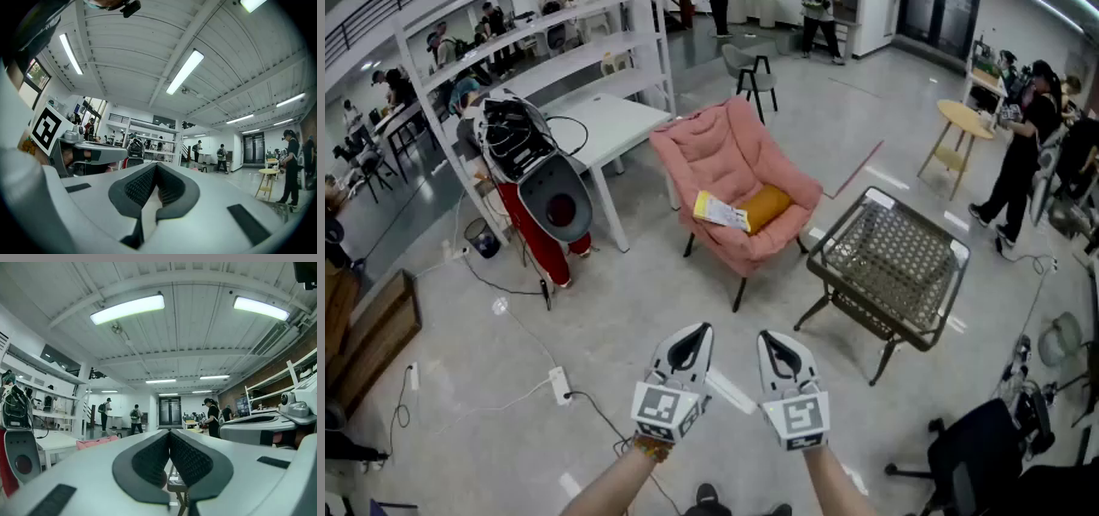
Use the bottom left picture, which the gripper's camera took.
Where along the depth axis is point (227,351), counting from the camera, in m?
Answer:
2.358 meters.
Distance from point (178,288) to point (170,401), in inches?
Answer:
~206.9 inches
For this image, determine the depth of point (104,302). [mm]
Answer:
1104 millimeters from the camera.
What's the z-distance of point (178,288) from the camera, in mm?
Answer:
Roughly 1065 millimeters from the viewpoint.
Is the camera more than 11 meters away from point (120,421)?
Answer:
no
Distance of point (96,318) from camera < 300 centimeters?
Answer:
yes
